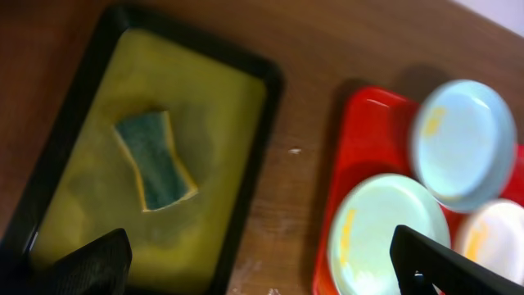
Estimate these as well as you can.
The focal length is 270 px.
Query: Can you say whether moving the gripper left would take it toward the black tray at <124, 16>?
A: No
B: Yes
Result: B
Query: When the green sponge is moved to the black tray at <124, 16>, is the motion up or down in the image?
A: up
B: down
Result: A
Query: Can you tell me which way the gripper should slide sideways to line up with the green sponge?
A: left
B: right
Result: A
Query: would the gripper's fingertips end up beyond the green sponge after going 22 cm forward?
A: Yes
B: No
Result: A
